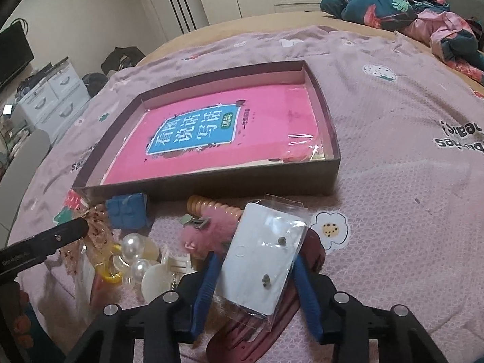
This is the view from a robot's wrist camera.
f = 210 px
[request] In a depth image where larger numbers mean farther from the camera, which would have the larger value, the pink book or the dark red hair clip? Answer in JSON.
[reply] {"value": "the pink book"}
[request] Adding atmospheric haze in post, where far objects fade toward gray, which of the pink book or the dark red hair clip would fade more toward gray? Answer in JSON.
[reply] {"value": "the pink book"}
